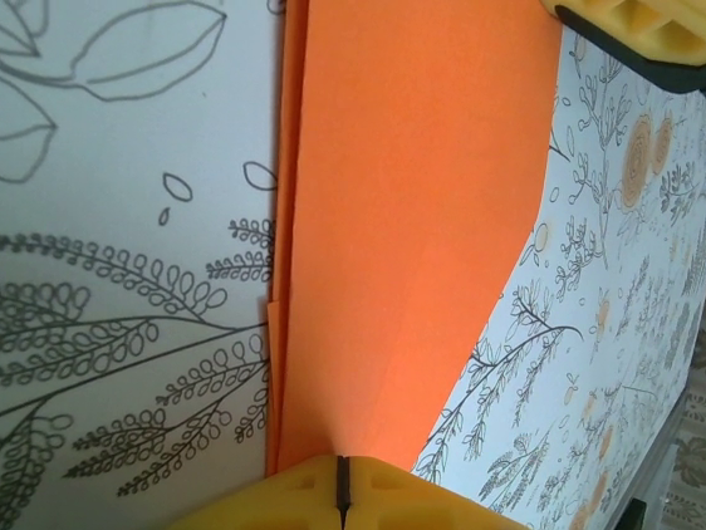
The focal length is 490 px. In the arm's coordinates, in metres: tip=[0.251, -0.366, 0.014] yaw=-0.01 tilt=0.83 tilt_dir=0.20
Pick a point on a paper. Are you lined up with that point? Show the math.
Paper: pixel (416, 226)
Going straight down, the gripper lands at: (330, 474)
Offset right in the image: about 0.023 m
Offset up in the image: about 0.046 m
Image right, in the arm's axes = (cos(yaw), sin(yaw)) = (cos(-0.01), sin(-0.01)) = (1.000, -0.010)
Image up, in the arm's axes = (-sin(yaw), cos(yaw)) = (0.010, 1.000)
Move = offset right * image right + offset up * image up = 0.023 * (1.000, -0.010) + 0.046 * (0.010, 1.000) = (0.023, 0.046) m
Target = tip + move = (0.251, -0.366) + (0.023, 0.046) = (0.274, -0.320) m
Distance to move = sqrt(0.023^2 + 0.046^2) = 0.051 m
Lined up (within 0.02 m)? 0.051 >= 0.02, so no
